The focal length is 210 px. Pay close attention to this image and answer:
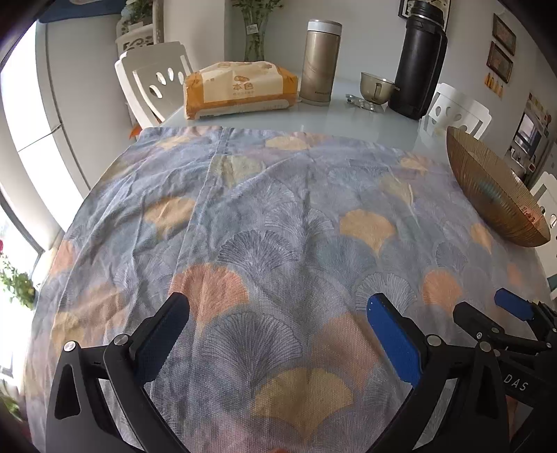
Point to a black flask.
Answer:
(420, 59)

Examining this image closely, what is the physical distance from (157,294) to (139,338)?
69mm

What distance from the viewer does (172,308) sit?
8.7cm

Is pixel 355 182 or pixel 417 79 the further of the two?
pixel 417 79

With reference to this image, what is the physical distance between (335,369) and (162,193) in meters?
0.205

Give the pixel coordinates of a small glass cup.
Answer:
(376,87)

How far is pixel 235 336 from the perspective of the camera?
4.51 inches

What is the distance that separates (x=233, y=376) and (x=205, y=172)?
18.5 cm

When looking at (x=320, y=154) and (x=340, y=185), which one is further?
(x=320, y=154)

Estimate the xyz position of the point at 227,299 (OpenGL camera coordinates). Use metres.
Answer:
(-0.031, -0.042, -0.130)

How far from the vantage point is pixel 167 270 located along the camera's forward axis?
0.138 meters

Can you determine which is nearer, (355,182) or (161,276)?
(161,276)

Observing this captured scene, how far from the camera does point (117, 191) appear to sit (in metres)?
0.186

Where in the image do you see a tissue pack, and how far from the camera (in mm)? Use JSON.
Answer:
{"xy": [240, 89], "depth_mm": 290}

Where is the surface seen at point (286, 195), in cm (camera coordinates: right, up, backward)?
(1.0, 3.4, -19.3)

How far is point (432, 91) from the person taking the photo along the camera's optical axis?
365 millimetres

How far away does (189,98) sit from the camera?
0.884 ft

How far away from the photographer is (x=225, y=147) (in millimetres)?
241

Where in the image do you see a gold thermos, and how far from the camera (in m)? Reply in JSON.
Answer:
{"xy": [320, 63], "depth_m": 0.320}

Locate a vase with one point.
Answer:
[256, 35]

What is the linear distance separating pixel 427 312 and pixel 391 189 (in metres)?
0.144

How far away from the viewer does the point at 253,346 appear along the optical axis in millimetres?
112
